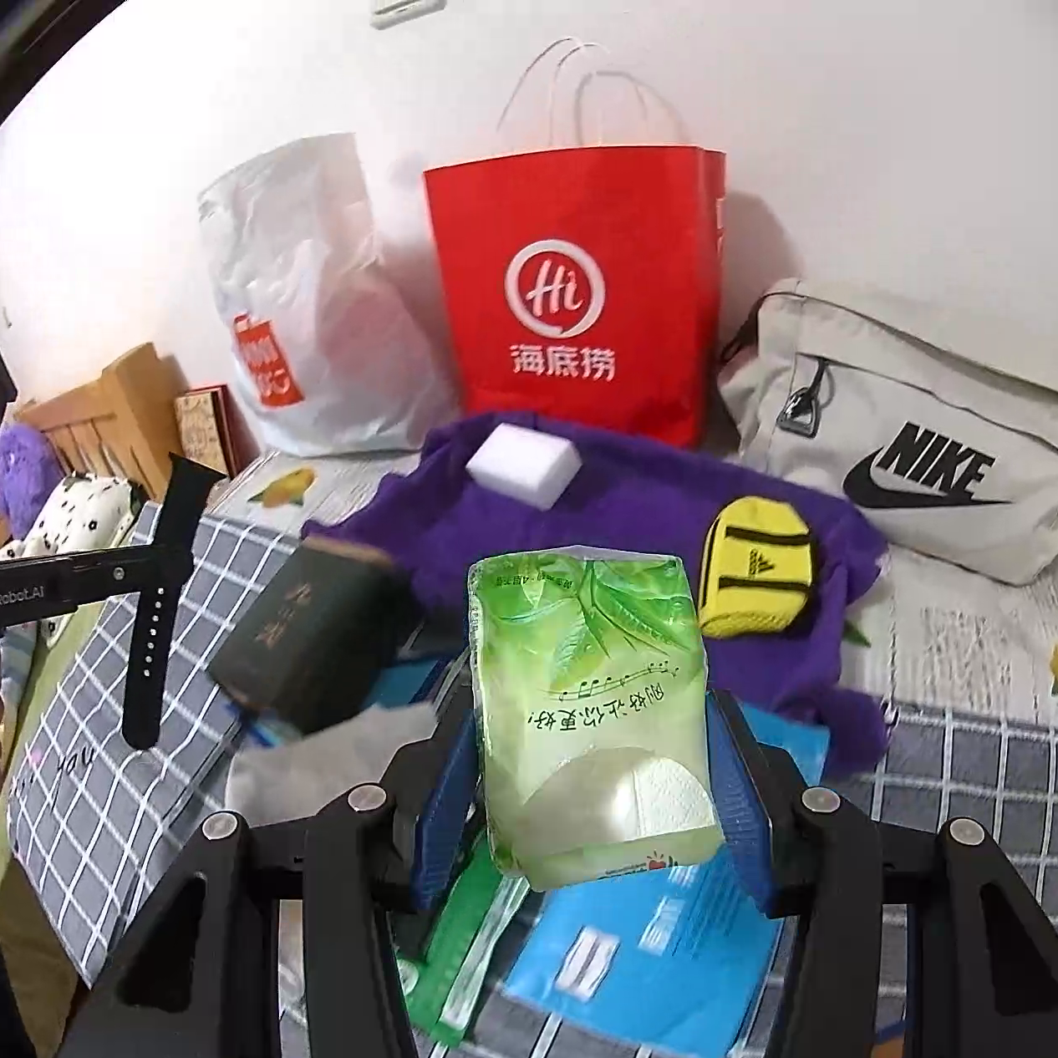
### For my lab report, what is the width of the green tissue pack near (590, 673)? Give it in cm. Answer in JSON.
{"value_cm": 4.9}

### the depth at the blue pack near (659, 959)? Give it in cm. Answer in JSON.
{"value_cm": 14.2}

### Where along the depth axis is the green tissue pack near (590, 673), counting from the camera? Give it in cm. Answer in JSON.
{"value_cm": 10.7}

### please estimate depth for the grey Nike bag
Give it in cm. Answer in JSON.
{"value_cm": 32.0}

